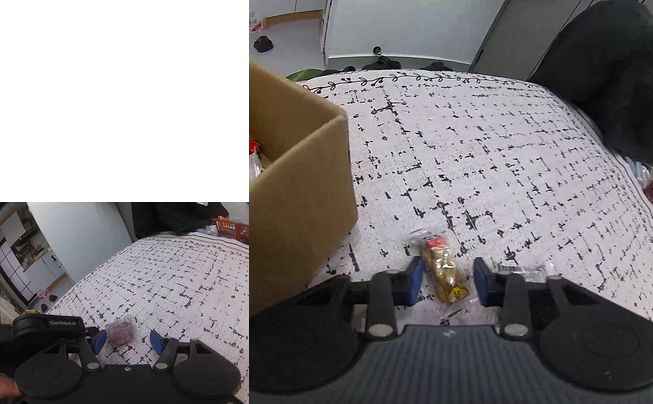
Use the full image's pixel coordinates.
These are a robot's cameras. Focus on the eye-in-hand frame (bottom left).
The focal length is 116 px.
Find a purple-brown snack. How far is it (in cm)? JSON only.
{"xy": [121, 333], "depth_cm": 16.2}
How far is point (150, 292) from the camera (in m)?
0.220
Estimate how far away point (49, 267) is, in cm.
190.9
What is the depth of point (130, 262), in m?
0.337
